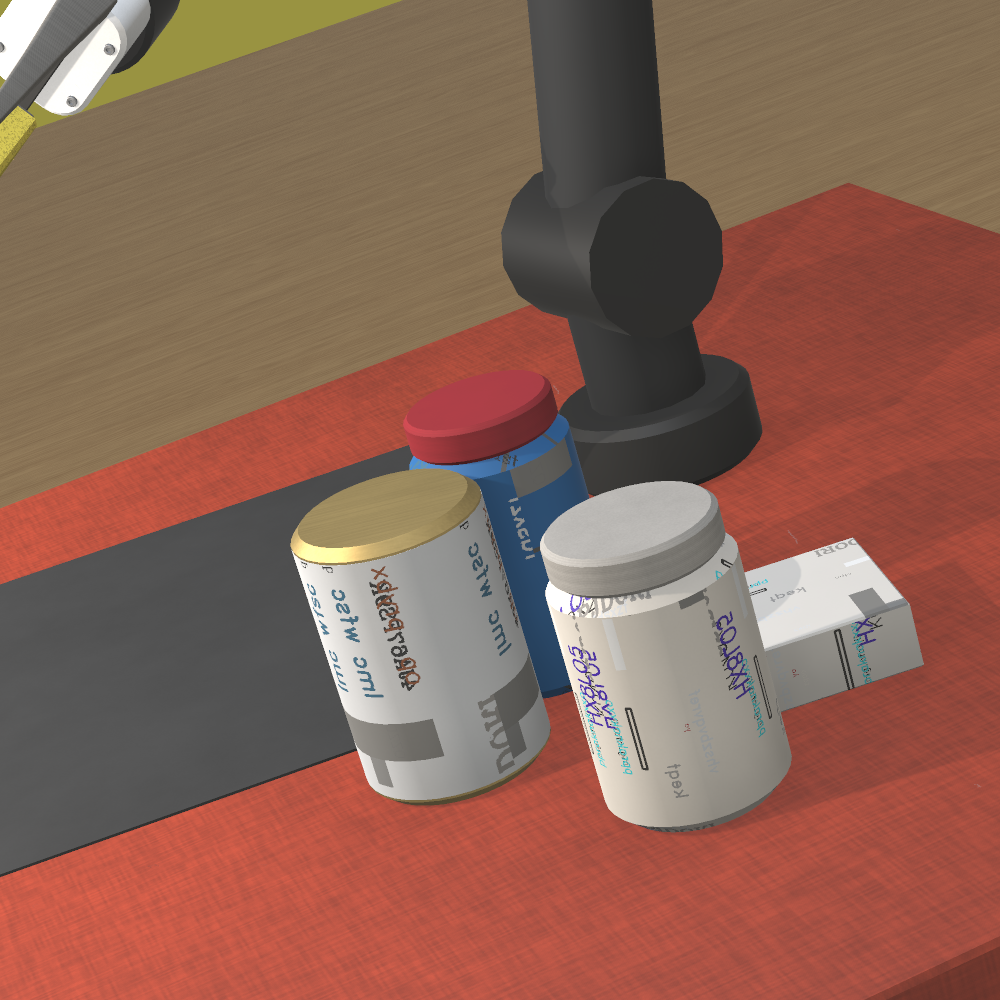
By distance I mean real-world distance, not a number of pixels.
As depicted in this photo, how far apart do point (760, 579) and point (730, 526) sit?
125 mm

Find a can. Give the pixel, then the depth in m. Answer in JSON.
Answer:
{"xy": [422, 636], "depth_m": 0.966}

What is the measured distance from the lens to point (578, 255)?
3.837ft

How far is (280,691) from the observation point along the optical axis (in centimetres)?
112.8

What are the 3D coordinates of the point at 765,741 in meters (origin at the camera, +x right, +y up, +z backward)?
(0.093, -0.084, -0.924)

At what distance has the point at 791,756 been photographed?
37.24 inches

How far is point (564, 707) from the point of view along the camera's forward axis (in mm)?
1044

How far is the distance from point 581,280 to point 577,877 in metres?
0.34

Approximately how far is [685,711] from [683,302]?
32.9cm

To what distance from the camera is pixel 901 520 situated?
1120mm

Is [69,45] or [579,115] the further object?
[579,115]

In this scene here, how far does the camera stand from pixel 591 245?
116.1cm

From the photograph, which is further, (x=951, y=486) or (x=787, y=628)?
(x=951, y=486)

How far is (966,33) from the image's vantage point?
13.881 feet

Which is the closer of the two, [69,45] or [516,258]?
[69,45]

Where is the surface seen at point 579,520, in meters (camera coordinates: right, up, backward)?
(0.028, -0.007, -0.926)

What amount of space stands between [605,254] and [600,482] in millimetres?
113

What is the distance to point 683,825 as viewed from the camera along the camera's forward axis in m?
0.92
